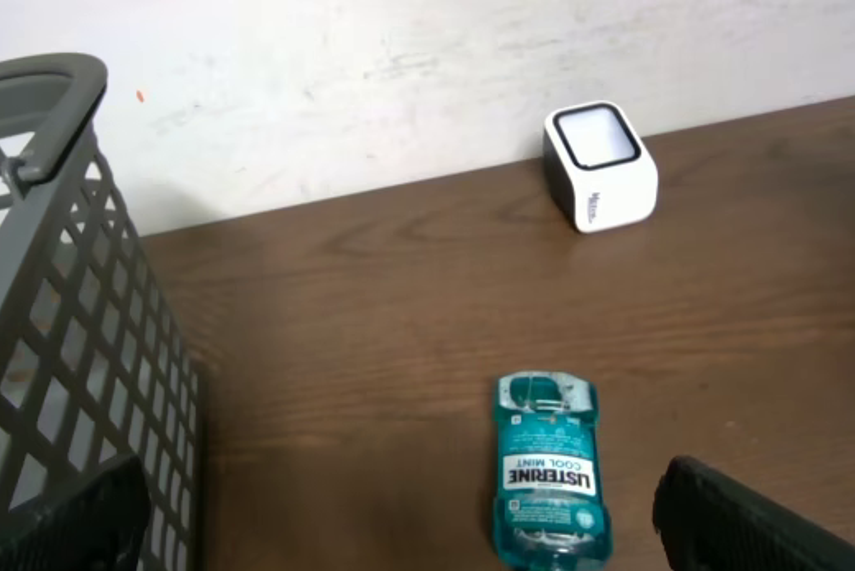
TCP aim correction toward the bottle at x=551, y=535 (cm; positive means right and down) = [+9.2, +19.4]
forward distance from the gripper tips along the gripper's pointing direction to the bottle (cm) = 15.1
